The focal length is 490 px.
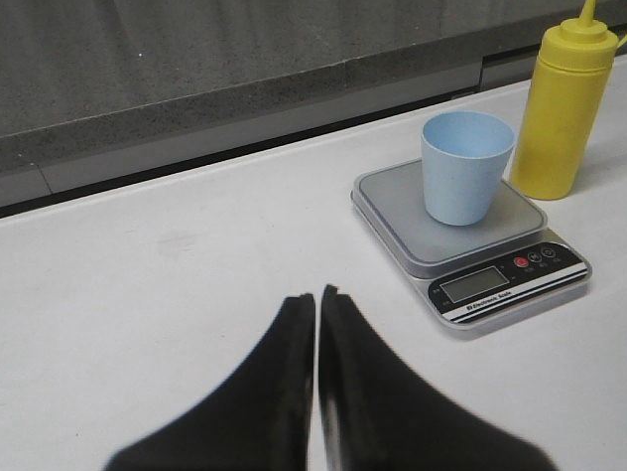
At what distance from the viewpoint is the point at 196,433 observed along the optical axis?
64mm

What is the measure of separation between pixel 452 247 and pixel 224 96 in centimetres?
31.3

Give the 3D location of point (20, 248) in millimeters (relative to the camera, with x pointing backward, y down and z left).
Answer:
(-518, 14, 309)

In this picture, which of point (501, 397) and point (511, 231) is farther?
point (511, 231)

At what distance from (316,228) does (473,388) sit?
22.0 centimetres

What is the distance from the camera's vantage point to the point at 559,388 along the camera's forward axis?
365 millimetres

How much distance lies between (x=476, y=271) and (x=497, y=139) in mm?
116

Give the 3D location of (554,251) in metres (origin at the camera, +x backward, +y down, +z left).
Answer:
(-0.438, 0.014, -0.214)

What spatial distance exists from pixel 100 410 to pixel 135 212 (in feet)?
0.790

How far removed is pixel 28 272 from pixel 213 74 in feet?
0.983

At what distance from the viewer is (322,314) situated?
11.6cm

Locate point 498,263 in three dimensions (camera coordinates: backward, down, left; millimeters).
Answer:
(-431, 25, -163)

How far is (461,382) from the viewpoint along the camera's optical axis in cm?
37.4

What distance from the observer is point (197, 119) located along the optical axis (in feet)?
1.862

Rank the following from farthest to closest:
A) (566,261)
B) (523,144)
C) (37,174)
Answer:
1. (37,174)
2. (523,144)
3. (566,261)

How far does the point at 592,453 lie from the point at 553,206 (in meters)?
0.258

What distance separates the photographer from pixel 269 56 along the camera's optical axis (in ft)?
2.027

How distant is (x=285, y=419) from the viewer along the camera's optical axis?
0.225 ft

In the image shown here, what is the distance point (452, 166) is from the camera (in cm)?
39.1

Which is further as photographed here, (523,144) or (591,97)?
(523,144)

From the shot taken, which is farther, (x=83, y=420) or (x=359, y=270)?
(x=359, y=270)

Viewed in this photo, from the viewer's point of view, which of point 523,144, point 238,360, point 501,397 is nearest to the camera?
point 501,397

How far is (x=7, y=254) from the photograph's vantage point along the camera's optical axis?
0.513 m
